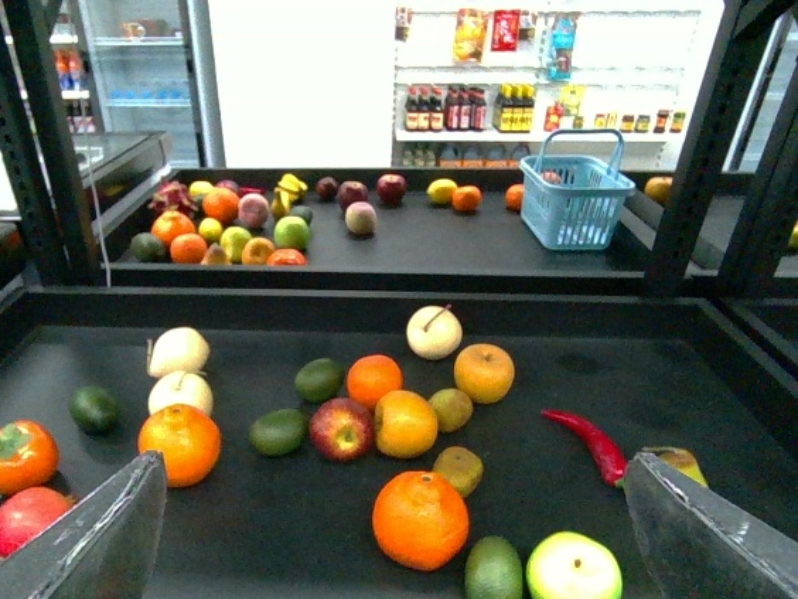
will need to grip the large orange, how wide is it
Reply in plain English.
0.095 metres or so.
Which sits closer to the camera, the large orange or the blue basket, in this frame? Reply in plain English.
The large orange is closer.
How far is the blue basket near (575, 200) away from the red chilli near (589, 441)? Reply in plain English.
I get 0.731 metres.
